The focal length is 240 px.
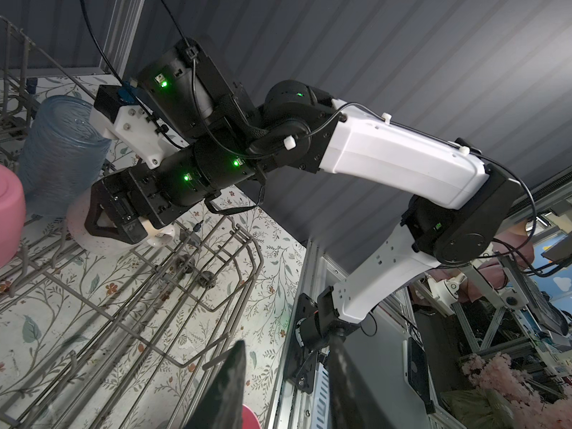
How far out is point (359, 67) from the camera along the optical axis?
1.780ft

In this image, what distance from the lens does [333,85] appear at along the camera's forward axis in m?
0.570

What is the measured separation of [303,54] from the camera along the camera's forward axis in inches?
21.89

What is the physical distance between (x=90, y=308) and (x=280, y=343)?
0.333m

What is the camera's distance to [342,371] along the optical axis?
2.91 inches

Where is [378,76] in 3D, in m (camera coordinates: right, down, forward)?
(0.208, -0.292, 0.542)

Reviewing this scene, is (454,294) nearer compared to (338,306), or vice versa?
(338,306)

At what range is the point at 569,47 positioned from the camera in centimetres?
45.3

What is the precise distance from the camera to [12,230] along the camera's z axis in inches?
9.51

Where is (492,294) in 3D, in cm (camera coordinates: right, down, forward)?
(60.7, 21.9, 70.4)

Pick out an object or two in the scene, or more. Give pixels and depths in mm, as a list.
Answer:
- blue cup (59,156): 285 mm

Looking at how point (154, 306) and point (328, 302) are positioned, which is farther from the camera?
point (328, 302)

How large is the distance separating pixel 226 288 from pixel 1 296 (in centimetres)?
30.0

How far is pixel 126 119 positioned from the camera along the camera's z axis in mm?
244

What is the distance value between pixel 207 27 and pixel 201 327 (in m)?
0.621

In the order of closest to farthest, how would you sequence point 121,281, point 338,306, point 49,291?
point 49,291
point 121,281
point 338,306

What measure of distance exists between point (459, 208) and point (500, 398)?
259.1 centimetres

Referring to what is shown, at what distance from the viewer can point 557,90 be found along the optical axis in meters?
0.487
